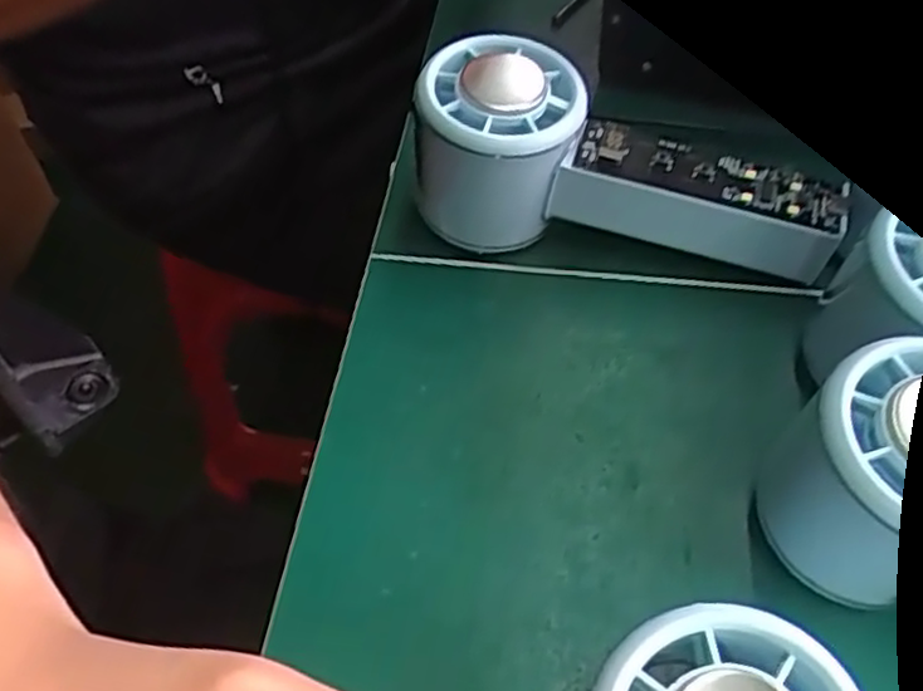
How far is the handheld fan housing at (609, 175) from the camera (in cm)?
31.0
